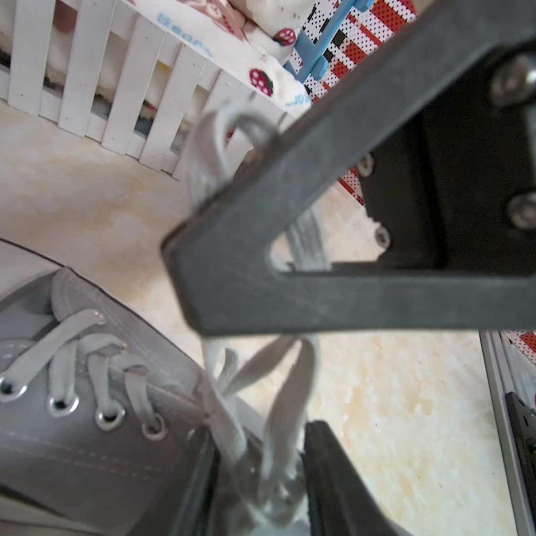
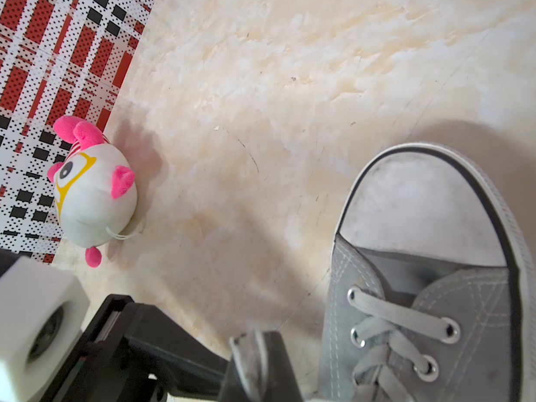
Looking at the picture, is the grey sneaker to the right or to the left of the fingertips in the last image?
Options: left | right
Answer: right
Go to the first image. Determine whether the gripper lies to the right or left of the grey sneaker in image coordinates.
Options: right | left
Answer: right
